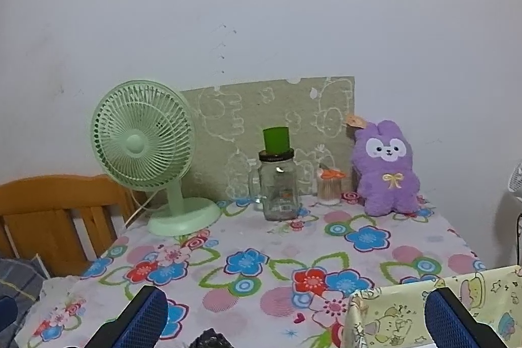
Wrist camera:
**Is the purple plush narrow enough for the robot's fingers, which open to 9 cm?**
no

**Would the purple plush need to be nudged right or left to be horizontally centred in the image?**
left

